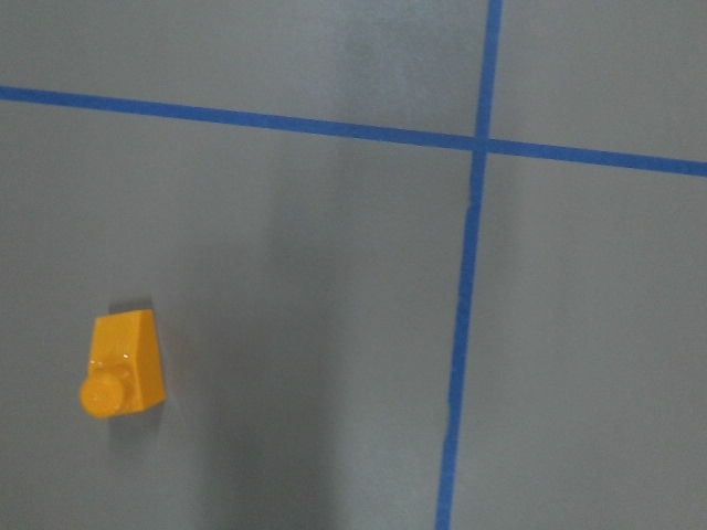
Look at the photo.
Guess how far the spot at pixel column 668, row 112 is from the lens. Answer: 361 mm
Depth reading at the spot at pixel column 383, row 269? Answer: 357 mm
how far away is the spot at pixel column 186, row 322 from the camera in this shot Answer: 358 mm
